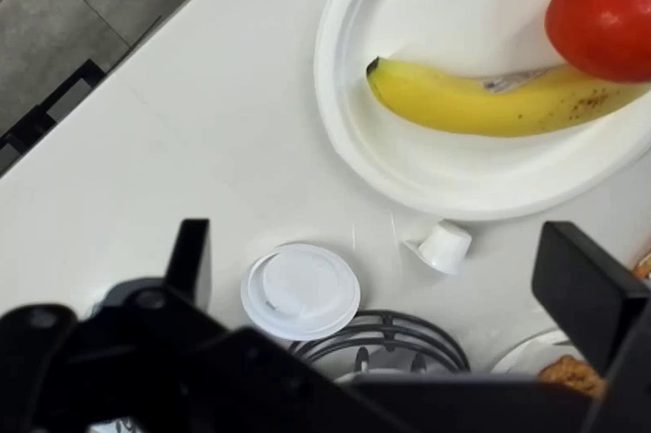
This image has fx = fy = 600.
What is the depth value of the white lid @ <299, 290>? I need it in inches.
19.0
how wide would u say the white lid @ <299, 290> is
I need it in inches.
3.6
